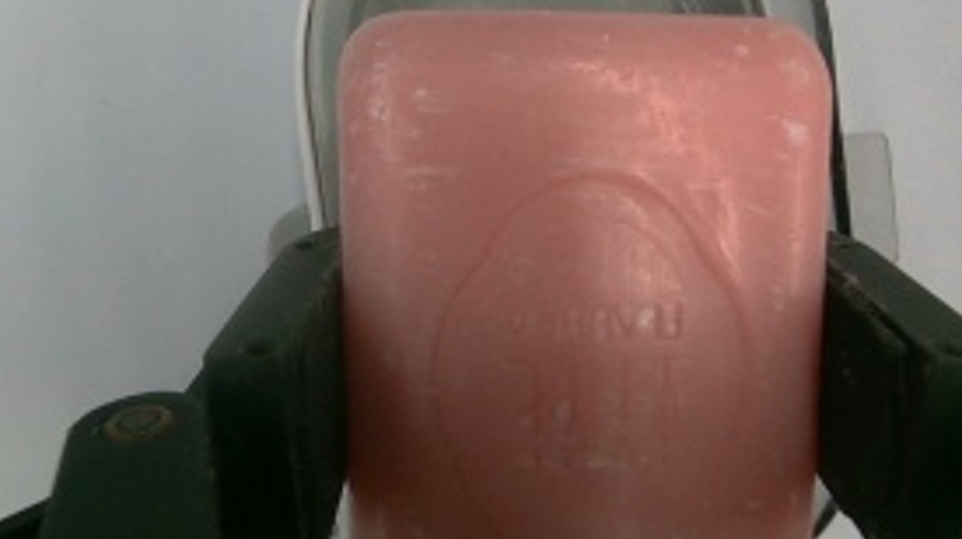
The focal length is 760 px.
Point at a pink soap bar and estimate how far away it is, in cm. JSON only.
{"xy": [585, 152], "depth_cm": 7.6}
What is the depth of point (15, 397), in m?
0.174
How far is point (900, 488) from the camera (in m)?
0.072
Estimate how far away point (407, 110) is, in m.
0.076
